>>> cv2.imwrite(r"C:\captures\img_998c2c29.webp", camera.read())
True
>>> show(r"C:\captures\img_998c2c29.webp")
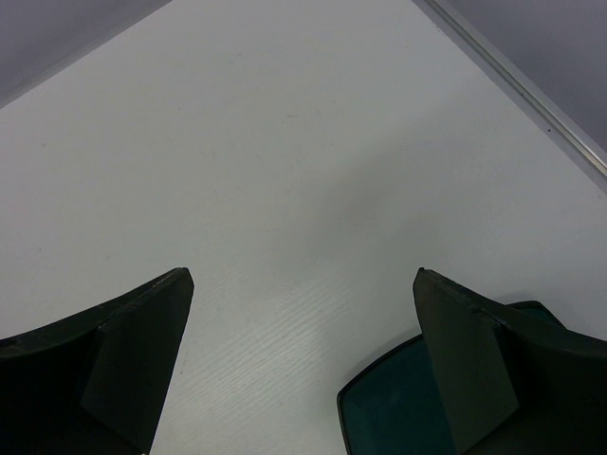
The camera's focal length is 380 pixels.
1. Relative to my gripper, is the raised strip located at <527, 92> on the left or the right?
right
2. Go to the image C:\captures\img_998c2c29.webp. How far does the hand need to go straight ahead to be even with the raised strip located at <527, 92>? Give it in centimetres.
approximately 25.0 centimeters
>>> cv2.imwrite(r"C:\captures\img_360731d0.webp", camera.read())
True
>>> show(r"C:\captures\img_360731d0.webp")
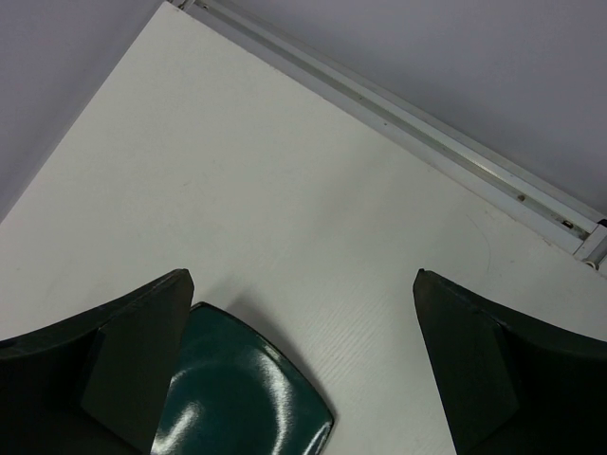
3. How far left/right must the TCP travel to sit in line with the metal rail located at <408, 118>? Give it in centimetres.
11.1 centimeters to the right
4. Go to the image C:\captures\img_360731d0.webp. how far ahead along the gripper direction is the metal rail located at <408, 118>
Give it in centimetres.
approximately 26.0 centimeters
